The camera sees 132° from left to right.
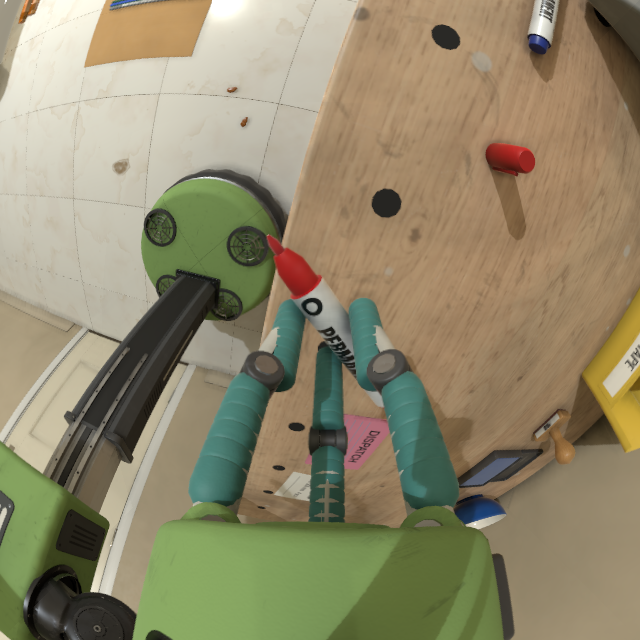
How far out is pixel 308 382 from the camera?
24.6 cm

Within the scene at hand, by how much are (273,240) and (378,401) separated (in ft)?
0.344

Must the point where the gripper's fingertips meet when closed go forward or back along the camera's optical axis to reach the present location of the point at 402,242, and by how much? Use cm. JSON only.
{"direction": "forward", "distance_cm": 3.9}

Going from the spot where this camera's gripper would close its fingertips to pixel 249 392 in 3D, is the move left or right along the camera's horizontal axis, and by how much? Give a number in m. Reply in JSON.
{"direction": "left", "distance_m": 0.024}

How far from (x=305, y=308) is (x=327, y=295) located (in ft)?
0.036

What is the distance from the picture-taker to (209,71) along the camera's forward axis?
666mm

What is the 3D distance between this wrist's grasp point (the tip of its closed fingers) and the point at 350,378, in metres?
0.121

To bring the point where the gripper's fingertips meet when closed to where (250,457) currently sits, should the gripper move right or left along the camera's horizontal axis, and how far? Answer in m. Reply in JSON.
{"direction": "left", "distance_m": 0.022}

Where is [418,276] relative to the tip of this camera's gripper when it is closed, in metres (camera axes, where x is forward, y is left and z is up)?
(0.053, -0.064, 0.040)

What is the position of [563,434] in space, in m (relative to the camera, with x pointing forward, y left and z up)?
(0.329, -0.433, -0.204)

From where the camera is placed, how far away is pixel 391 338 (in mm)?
214

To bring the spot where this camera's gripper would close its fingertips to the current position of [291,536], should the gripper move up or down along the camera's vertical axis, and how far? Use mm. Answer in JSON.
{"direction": "down", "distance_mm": 20}

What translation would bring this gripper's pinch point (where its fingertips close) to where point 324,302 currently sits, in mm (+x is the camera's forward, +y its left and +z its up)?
(-12, 2, 17)

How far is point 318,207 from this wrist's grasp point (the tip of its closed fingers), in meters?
0.083

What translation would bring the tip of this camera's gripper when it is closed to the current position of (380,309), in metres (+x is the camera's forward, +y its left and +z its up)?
(0.069, -0.040, 0.017)

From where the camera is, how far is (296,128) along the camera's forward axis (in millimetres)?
814

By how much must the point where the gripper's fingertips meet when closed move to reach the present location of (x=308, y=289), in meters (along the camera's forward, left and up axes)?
(-0.015, 0.008, 0.022)

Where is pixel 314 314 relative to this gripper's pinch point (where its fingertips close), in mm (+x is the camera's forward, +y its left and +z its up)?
(-10, 6, 12)

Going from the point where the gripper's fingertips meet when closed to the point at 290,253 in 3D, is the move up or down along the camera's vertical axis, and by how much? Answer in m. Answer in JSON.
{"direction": "up", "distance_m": 0.037}

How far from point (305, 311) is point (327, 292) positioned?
0.013 meters
